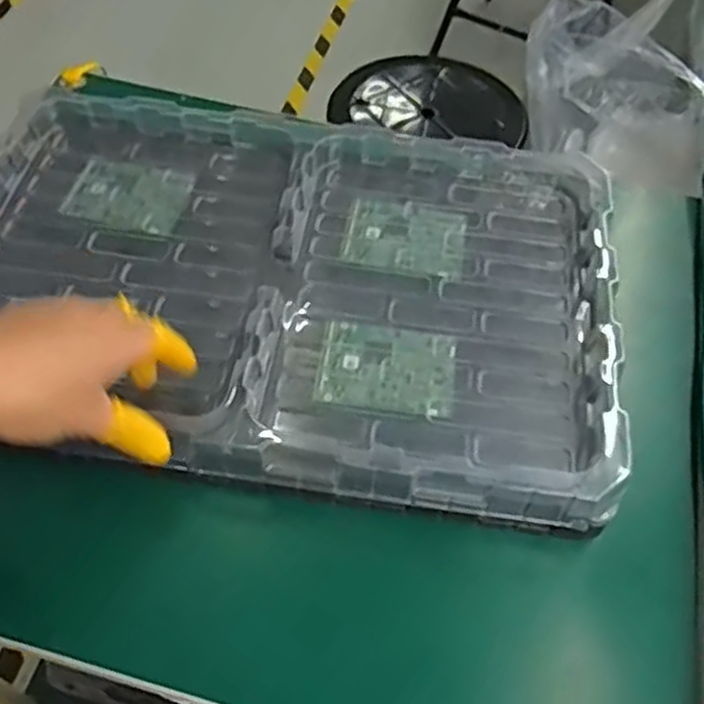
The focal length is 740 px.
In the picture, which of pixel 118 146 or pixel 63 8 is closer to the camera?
pixel 118 146

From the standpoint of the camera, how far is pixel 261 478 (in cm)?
45.5

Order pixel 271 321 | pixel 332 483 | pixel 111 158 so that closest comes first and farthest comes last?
pixel 332 483, pixel 271 321, pixel 111 158

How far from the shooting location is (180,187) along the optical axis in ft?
1.991

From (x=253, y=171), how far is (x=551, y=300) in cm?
25.7

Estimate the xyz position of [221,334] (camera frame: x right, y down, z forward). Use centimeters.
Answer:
(-8.9, -1.2, 50.8)

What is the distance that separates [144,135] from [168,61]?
176.3 centimetres

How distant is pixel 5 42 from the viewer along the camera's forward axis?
1.953 meters

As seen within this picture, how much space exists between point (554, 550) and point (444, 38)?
1667 millimetres

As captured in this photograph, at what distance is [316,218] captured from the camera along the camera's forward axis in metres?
0.579

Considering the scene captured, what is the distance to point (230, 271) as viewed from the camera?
54.4cm

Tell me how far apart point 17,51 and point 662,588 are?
6.707ft

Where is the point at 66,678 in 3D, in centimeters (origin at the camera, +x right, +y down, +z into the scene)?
(-31.8, 36.4, 80.4)

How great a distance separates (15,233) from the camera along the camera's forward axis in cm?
56.3

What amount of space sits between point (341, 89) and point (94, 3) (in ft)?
4.166

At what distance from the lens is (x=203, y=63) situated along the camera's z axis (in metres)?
2.212

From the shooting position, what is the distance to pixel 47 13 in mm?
2047

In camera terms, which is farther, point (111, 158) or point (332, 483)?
point (111, 158)

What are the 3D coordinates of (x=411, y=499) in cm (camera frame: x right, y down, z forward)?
(3.6, 8.9, 44.6)

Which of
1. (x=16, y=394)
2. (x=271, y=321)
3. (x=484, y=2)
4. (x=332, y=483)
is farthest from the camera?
(x=484, y=2)

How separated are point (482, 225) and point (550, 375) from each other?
0.146 meters

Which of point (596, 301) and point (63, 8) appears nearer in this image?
point (596, 301)

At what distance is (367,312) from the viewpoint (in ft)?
1.749
